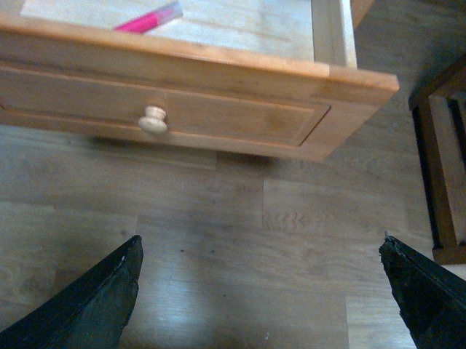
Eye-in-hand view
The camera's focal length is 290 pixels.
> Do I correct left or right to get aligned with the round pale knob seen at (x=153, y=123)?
Left.
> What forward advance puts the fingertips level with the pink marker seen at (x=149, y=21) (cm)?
28 cm.
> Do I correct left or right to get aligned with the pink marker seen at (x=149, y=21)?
Left.
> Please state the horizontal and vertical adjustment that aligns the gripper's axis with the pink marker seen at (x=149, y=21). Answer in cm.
Left: 10 cm / up: 6 cm.
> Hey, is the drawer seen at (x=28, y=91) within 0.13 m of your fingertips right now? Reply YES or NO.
NO.
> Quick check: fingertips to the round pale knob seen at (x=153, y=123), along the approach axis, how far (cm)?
16 cm.
